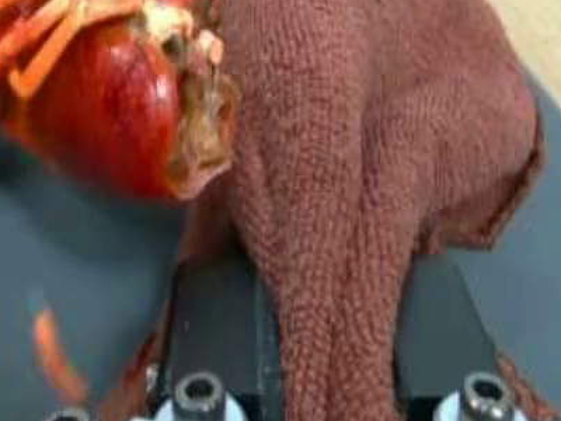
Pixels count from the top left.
What is the distance between the camera and the rust-red cloth at [359, 178]?
[A] 2.7 inches
[B] 1.6 inches
[C] 4.5 inches
[C] 4.5 inches

how far pixel [296, 229] from the rust-red cloth at [359, 178]
[A] 1.0 inches
[B] 0.5 inches
[C] 3.7 inches
[D] 1.9 inches
[B] 0.5 inches

How much greater is the camera distance to pixel [450, 41] than to pixel [257, 150], in inches?
0.9 inches

Work out how far pixel [463, 166] is from the camera's viewpoint.
[A] 5.3 inches
[B] 10.4 inches
[A] 5.3 inches

Which one is more in the foreground, pixel [407, 249] or pixel [75, 21]?
[A] pixel [407, 249]
[B] pixel [75, 21]
[A] pixel [407, 249]

what depth is pixel [296, 229] at
[A] 6.0 inches
[B] 4.3 inches
[B] 4.3 inches

Using depth, how far is pixel [289, 317] from pixel [463, 166]?
[A] 4.1 inches
[B] 2.0 inches
[B] 2.0 inches

please estimate depth for pixel [289, 317]
[A] 4.1 inches
[B] 1.9 inches
[A] 4.1 inches

